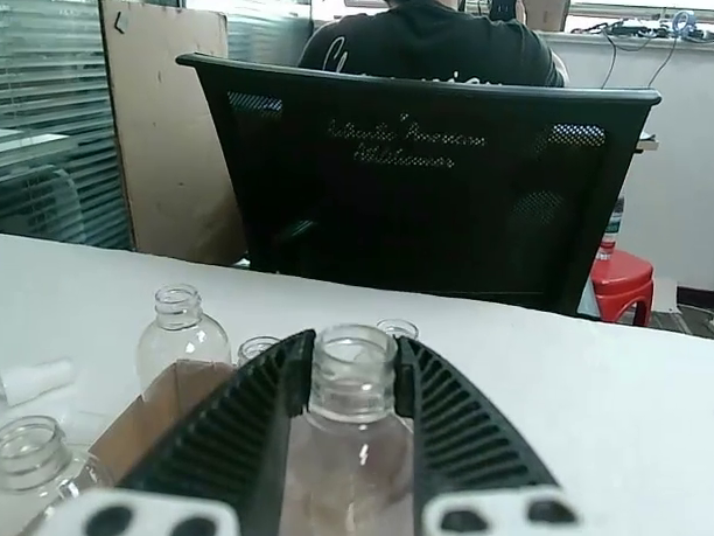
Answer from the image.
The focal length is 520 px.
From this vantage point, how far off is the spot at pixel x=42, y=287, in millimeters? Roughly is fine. 398
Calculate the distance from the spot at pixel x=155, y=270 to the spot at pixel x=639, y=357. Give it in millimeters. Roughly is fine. 373
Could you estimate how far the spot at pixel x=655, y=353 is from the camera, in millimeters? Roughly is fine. 376
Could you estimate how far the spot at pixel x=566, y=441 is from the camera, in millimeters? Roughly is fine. 280
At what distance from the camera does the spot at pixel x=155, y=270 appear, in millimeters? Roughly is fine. 432
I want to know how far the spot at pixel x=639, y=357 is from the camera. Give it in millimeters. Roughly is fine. 367
